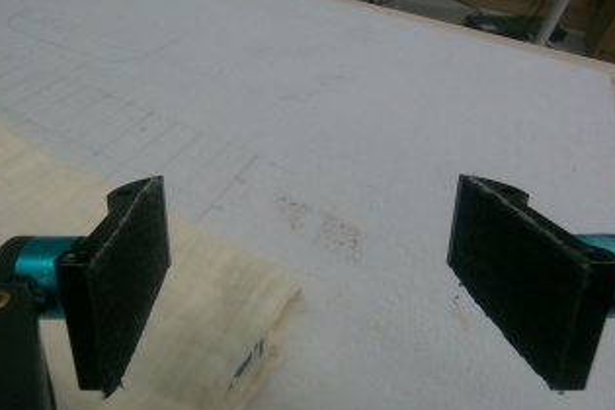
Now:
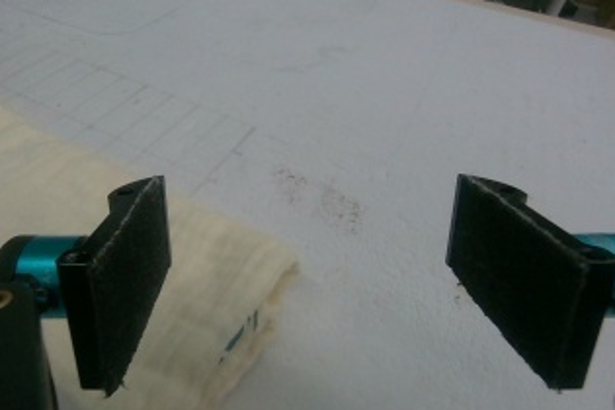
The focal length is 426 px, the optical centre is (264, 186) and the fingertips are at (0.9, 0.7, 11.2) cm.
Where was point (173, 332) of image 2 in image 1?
[183, 358]
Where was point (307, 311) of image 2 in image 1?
[310, 337]
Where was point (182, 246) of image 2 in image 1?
[190, 274]
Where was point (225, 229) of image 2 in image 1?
[231, 256]
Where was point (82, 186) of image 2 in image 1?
[93, 213]
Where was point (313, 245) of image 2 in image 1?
[315, 272]
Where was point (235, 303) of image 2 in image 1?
[242, 330]
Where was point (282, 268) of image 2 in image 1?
[286, 295]
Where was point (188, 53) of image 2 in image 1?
[192, 81]
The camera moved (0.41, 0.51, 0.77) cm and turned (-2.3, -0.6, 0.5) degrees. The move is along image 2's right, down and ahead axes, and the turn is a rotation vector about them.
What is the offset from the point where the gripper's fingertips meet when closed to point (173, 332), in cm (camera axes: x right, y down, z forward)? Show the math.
Match in image 1: (183, 358)
Lens distortion: small
Without the rotation = (183, 358) rotated by (2.3, 0.6, -0.5) degrees = (190, 339)
Shift in x = 190 - 173 = 17 px
Pixels from centre = 190 - 264 = -74 px
Depth = (focal length × move right - pixels from centre × move ahead) / shift = (426 × 0.41 - (-74) × 0.77) / 17 = (174.66 - (-56.98)) / 17 = 231.64 / 17 = 13.6 cm
Right of the camera = (x - centre x) × depth / focal length = (173 - 264) × 13.6 / 426 = -2.9 cm
Down from the camera = (y - centre y) × depth / focal length = (332 - 186) × 13.6 / 426 = 4.7 cm
Offset = (right, down, depth) - fingertips = (-2.9, 4.7, 13.6) - (0.9, 0.7, 11.2) = (-3.8, 4.0, 2.4) cm
If I closed now, would that point be between the fingertips? no
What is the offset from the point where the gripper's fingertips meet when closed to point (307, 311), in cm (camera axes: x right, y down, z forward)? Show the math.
Match in image 1: (310, 337)
Lens distortion: small
Without the rotation = (310, 337) rotated by (2.3, 0.6, -0.5) degrees = (315, 318)
Shift in x = 315 - 307 = 8 px, too small to triangulate
Estimated depth ≈ 16.3 cm
Right of the camera = (x - centre x) × depth / focal length = (307 - 264) × 16.3 / 426 = 1.6 cm
Down from the camera = (y - centre y) × depth / focal length = (311 - 186) × 16.3 / 426 = 4.8 cm
Offset = (right, down, depth) - fingertips = (1.6, 4.8, 16.3) - (0.9, 0.7, 11.2) = (0.7, 4.1, 5.1) cm
If I closed now, would that point be between the fingertips? no
